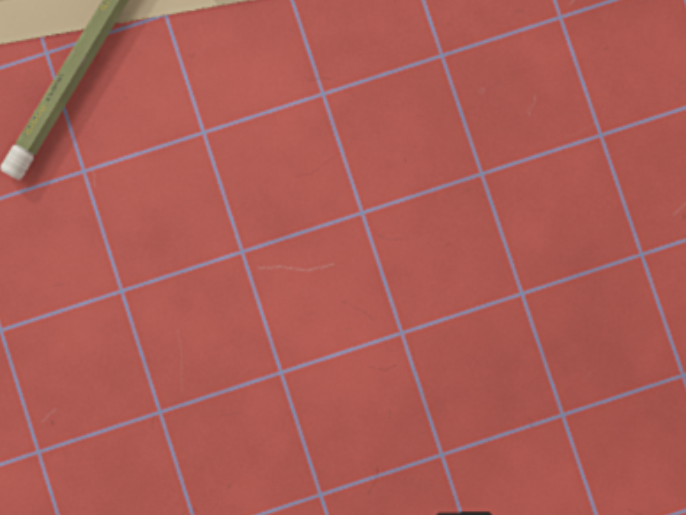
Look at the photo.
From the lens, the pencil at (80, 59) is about 44 centimeters away.
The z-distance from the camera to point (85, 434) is 44 centimeters.
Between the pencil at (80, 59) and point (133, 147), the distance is 4 centimeters.
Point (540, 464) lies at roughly 45 centimeters from the camera.
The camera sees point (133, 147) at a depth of 45 centimeters.
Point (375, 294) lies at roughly 45 centimeters from the camera.
